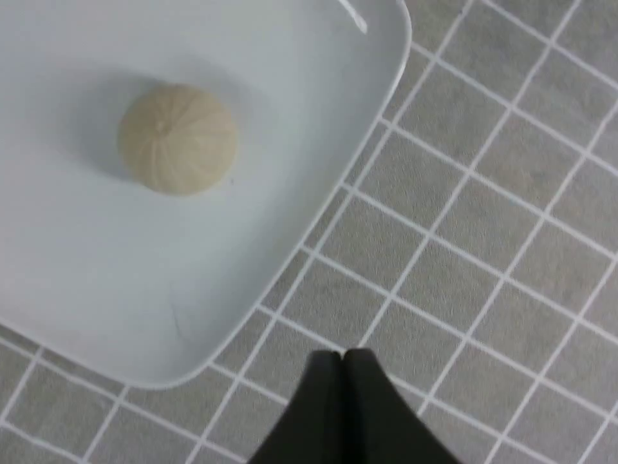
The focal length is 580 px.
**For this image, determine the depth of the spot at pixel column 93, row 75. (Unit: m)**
Maybe 0.267 m.

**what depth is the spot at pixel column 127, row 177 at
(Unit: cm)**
Its depth is about 28.0 cm.

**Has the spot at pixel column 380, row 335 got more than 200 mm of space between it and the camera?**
Yes.

